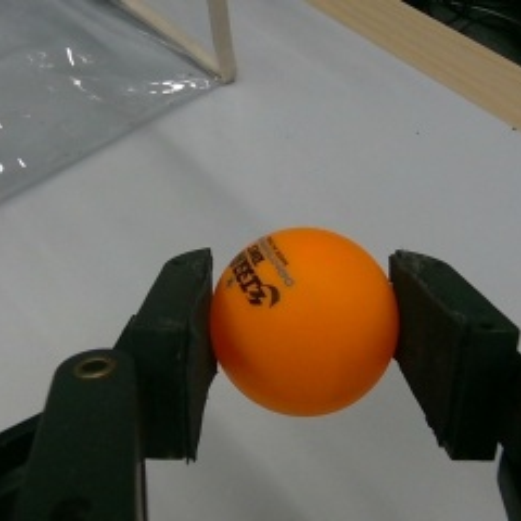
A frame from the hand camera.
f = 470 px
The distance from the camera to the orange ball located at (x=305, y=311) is 3 inches.
